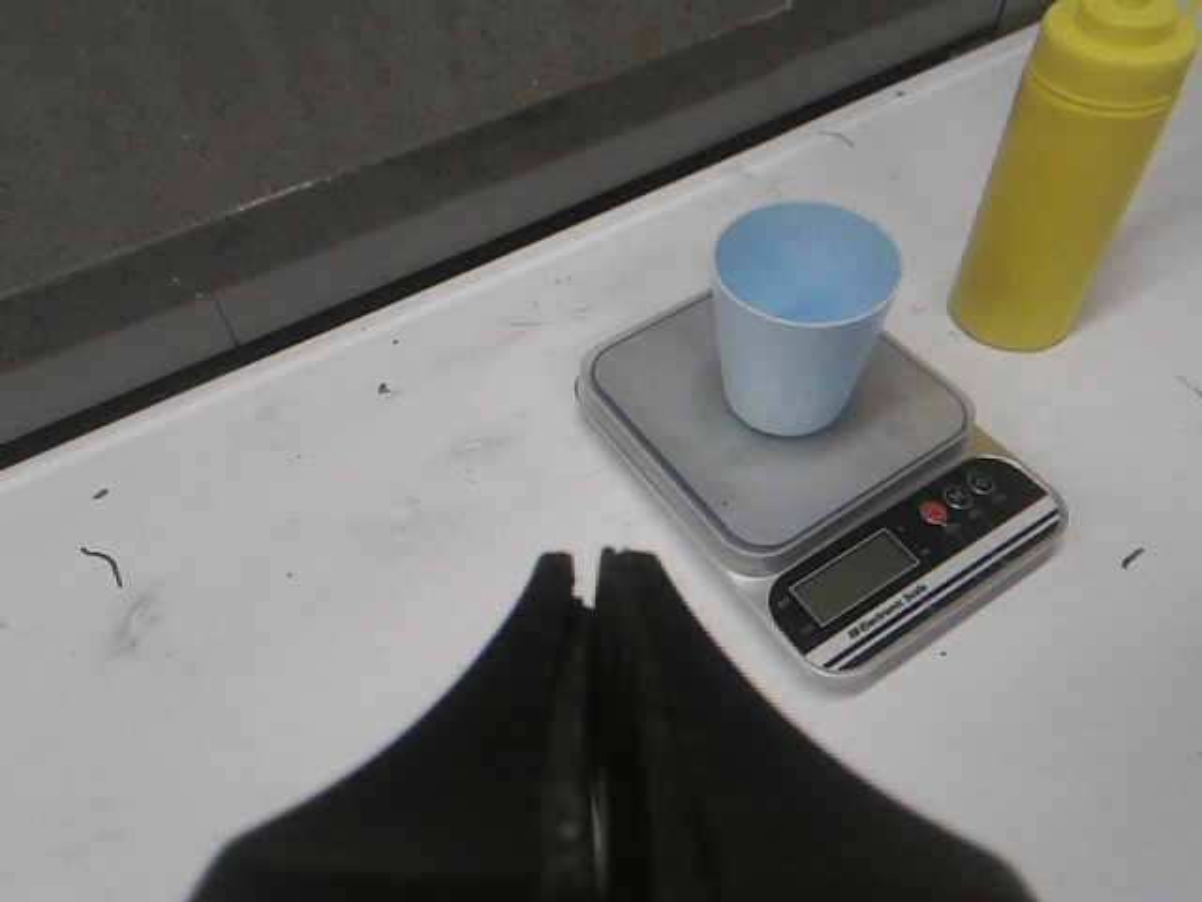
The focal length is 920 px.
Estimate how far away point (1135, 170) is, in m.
0.412
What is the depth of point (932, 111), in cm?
64.9
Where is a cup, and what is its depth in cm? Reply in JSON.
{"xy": [808, 273], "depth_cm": 40.6}
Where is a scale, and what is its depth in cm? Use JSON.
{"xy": [866, 530], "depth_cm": 40.4}
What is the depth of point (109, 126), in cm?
43.5
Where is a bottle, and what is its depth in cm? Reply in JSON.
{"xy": [1109, 64], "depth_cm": 37.7}
